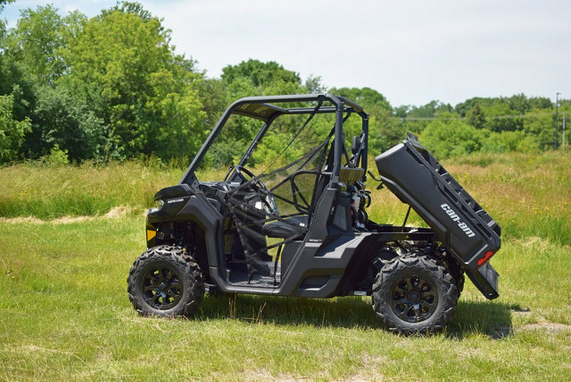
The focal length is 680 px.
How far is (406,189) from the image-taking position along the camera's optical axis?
5750 millimetres

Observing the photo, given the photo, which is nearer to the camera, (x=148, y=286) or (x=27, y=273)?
(x=148, y=286)

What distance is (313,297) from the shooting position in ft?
19.3

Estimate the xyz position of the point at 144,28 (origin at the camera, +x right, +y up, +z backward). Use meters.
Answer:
(-9.61, 11.06, -46.69)

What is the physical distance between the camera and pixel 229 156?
70.3ft

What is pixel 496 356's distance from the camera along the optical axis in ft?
16.8

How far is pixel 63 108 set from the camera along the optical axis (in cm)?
3347

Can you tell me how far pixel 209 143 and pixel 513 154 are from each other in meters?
37.9

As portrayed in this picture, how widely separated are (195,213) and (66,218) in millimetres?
9408

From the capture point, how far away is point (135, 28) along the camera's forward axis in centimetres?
4659

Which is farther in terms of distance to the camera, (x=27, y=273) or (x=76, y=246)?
(x=76, y=246)

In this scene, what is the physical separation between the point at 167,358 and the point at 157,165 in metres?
12.5

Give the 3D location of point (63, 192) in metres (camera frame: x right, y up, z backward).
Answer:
(-4.99, -0.04, -15.31)

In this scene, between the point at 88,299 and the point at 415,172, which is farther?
the point at 88,299

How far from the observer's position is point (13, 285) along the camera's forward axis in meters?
7.28

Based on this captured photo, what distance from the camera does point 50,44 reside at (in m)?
58.8

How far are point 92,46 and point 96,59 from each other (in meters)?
1.70

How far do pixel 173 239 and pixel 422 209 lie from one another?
7.91 ft

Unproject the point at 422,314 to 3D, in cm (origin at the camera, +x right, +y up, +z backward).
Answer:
(115, -103, -573)

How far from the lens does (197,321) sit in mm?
6137

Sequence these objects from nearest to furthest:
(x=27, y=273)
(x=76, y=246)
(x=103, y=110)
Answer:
(x=27, y=273)
(x=76, y=246)
(x=103, y=110)

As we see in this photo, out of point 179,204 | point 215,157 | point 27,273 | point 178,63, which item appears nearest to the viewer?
point 179,204

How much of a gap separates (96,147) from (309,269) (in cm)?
3286
